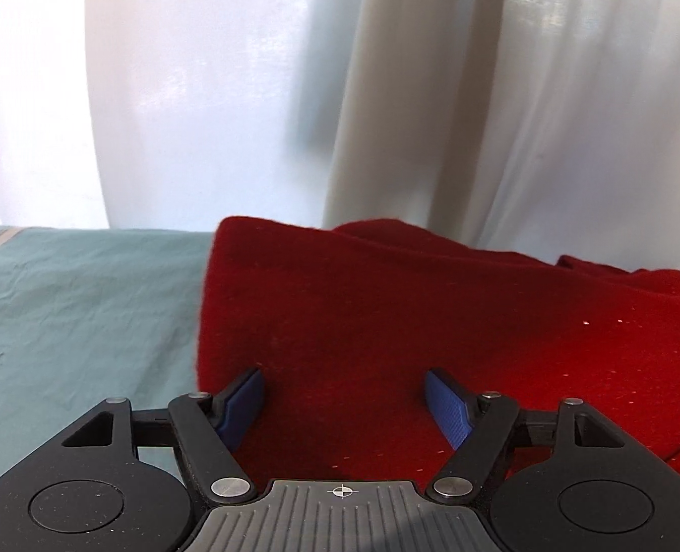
Prompt: Which object has the greater depth, point (242, 75) or point (440, 14)?
Response: Point (242, 75) is farther.

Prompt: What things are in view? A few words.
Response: Red fabric, teal sheet, pale curtain, gripper

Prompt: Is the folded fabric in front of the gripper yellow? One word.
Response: Red

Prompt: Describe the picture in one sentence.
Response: A black and grey gripper with blue finger pads faces a folded red cloth on a teal fabric surface, with pale curtains behind.

Prompt: What is the distance between the camera and the teal sheet at (62, 317)?
Response: The teal sheet at (62, 317) sits about 19.9 cm away.

Prompt: camera to point (561, 410) distance pls
Response: Close to 8.3 cm.

